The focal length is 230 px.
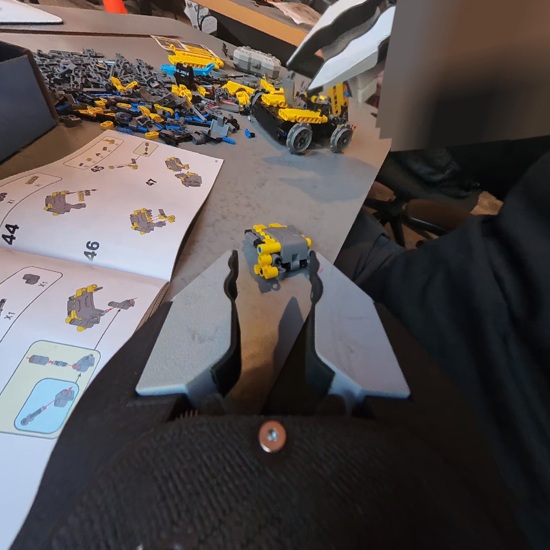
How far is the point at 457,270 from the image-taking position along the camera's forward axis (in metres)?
0.190

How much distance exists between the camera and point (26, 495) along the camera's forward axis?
0.273 feet

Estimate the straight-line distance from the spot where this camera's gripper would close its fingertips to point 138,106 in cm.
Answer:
29.3

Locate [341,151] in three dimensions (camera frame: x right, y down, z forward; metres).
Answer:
(0.105, -0.195, 0.364)

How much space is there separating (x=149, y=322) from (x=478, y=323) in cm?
20.3

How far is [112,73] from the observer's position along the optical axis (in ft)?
1.048

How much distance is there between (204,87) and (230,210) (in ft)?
1.024

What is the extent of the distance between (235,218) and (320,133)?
9.14 inches

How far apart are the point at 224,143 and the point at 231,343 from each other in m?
0.300

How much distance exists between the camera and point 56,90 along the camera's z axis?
26.1 cm

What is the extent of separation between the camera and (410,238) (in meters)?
1.485

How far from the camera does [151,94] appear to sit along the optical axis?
321 mm

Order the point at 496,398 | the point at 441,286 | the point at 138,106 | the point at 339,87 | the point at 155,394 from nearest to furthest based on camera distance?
the point at 155,394, the point at 496,398, the point at 441,286, the point at 138,106, the point at 339,87

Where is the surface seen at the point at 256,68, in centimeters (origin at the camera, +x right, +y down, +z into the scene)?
(-4.0, -45.8, 51.1)

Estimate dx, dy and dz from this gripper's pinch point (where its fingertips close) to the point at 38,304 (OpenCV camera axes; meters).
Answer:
(-0.117, 0.029, -0.038)

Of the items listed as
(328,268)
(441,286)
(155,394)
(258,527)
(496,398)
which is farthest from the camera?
(441,286)

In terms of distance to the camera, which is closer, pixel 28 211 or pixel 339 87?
pixel 28 211

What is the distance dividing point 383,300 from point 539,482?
14.1 cm

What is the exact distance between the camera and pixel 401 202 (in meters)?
1.201

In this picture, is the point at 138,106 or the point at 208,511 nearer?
the point at 208,511

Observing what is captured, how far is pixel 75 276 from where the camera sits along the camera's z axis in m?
0.132

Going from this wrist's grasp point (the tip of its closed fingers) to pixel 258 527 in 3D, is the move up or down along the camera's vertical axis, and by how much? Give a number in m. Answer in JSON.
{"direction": "down", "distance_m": 0.057}

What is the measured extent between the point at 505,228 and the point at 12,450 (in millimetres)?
322

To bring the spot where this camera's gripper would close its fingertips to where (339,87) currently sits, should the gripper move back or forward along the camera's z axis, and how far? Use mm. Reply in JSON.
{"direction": "forward", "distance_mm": 179}

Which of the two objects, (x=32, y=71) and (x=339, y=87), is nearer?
(x=32, y=71)

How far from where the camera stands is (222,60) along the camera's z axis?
517mm

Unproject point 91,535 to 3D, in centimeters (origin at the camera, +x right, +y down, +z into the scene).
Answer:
(-3.0, 4.3, 3.8)
